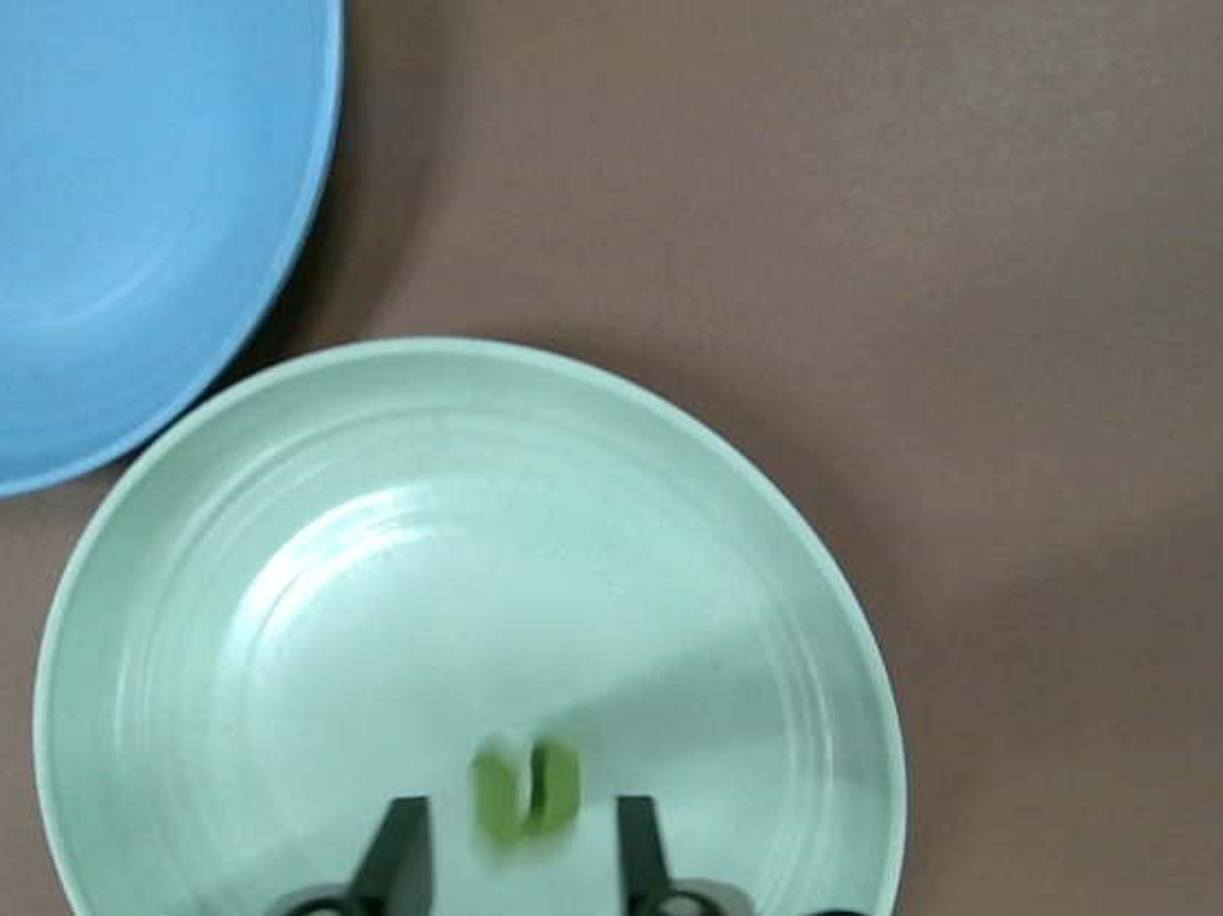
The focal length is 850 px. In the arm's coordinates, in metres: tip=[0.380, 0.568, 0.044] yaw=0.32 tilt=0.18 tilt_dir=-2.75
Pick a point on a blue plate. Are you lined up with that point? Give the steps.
Blue plate: at (121, 154)
Going straight down, the gripper lands at: (558, 760)
Offset right in the image ≈ -0.103 m
Offset up in the image ≈ 0.145 m
Image right, in the arm's axes = (cos(yaw), sin(yaw)) = (cos(0.32), sin(0.32)) = (0.949, 0.315)
Image up, in the arm's axes = (-sin(yaw), cos(yaw)) = (-0.315, 0.949)
Move = offset right × image right + offset up × image up = -0.103 × (0.949, 0.315) + 0.145 × (-0.315, 0.949) = (-0.143, 0.105) m
Target = tip + move = (0.380, 0.568) + (-0.143, 0.105) = (0.237, 0.673) m
Length of the move = √((-0.143)² + 0.105²) = 0.177 m
Lined up (within 0.02 m)? 0.177 ≥ 0.02, so no
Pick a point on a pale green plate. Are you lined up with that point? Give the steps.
Pale green plate: at (404, 553)
Going straight down, the gripper lands at: (558, 760)
Offset right in the image ≈ -0.038 m
Offset up in the image ≈ 0.048 m
Image right, in the arm's axes = (cos(yaw), sin(yaw)) = (cos(0.32), sin(0.32)) = (0.949, 0.315)
Image up, in the arm's axes = (-sin(yaw), cos(yaw)) = (-0.315, 0.949)
Move = offset right × image right + offset up × image up = -0.038 × (0.949, 0.315) + 0.048 × (-0.315, 0.949) = (-0.051, 0.034) m
Target = tip + move = (0.380, 0.568) + (-0.051, 0.034) = (0.329, 0.602) m
Length of the move = √((-0.051)² + 0.034²) = 0.061 m
Lined up (within 0.02 m)? 0.061 ≥ 0.02, so no
